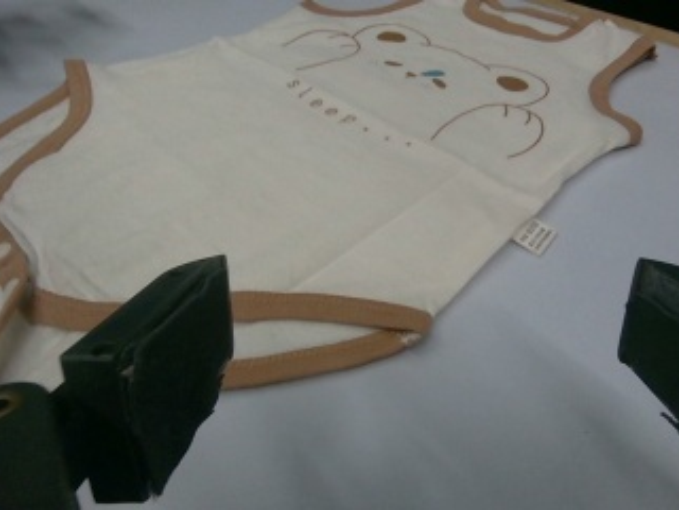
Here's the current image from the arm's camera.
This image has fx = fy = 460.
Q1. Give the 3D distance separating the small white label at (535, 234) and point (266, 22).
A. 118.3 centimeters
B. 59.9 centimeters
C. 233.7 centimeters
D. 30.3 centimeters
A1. D

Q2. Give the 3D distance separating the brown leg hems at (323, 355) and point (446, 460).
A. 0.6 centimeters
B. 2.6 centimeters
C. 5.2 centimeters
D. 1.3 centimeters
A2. C

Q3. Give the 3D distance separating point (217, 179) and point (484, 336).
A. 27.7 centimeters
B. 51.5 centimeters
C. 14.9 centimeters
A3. C

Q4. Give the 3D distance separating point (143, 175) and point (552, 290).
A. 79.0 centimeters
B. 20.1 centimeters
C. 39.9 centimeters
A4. B

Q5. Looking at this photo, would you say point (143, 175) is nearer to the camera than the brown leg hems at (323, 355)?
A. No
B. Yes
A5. A

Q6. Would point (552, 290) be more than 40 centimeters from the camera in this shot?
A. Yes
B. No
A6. B

